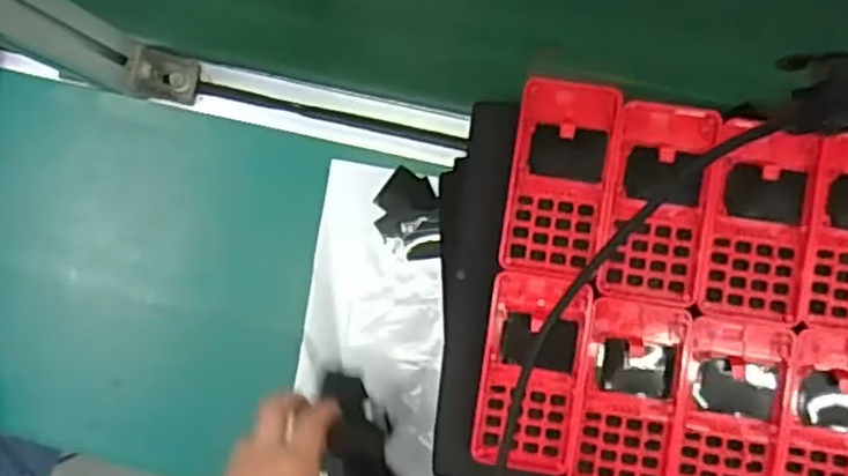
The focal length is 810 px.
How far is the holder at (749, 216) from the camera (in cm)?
50.9
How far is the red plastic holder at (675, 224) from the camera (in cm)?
51.5
